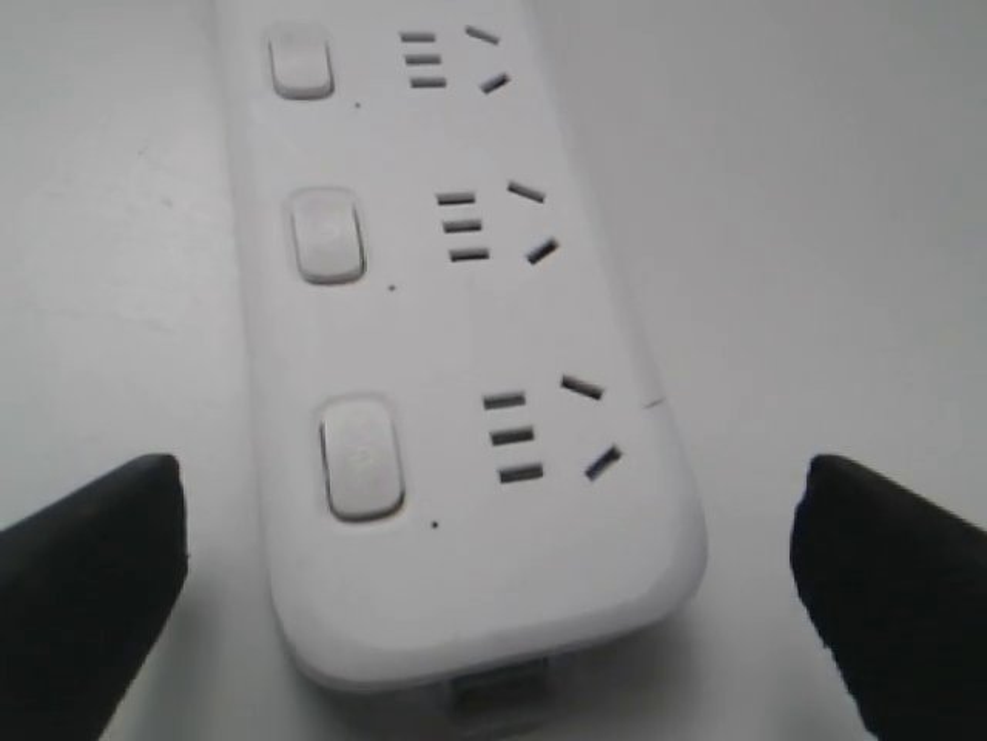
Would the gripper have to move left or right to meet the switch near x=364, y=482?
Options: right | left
left
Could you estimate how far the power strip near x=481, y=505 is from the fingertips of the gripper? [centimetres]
0.6 cm
